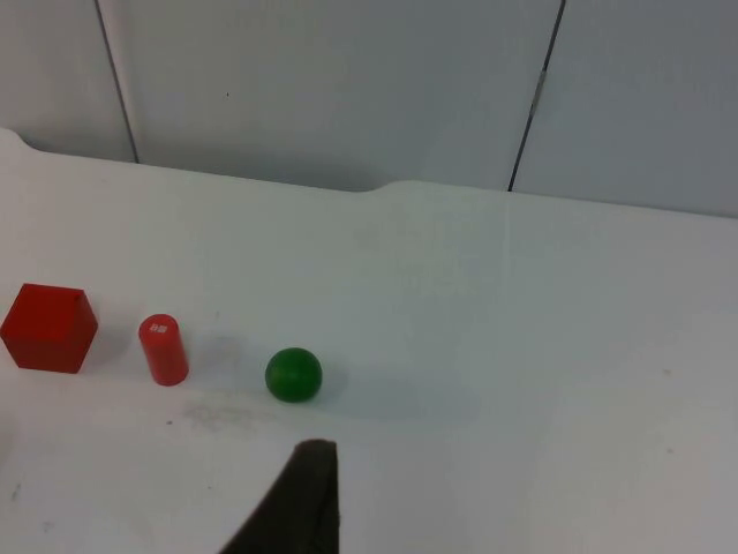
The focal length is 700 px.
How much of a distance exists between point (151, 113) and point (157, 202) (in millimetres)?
92

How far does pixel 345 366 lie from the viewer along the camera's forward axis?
0.58m

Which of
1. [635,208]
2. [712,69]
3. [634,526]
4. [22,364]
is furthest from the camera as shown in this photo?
[635,208]

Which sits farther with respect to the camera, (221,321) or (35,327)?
(221,321)

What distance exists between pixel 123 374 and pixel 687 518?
17.29 inches

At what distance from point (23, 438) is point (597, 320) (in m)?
0.48

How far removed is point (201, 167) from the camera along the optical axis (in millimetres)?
752

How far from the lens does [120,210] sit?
0.68 m

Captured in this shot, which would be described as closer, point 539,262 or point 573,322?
point 573,322

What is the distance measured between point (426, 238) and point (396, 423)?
0.20 meters

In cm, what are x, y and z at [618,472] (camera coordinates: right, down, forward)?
(18.8, 13.2, 53.1)

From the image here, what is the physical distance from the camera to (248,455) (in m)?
0.53

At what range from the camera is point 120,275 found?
0.63 meters

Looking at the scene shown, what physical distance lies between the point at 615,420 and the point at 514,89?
0.30 m

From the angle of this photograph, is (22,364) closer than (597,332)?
Yes

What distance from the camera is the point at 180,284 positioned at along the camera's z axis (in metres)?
0.62

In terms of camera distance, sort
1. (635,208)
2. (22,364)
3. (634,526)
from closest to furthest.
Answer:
1. (634,526)
2. (22,364)
3. (635,208)

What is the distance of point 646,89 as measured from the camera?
2.025 feet

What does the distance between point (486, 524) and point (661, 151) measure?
1.286ft

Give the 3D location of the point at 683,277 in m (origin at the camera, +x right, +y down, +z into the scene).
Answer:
(0.295, -0.018, 0.662)

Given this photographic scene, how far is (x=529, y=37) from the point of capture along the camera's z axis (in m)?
0.59

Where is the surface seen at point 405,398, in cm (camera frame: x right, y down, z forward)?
(3.0, 8.2, 56.2)

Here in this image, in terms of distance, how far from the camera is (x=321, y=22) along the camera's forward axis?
60.3 centimetres
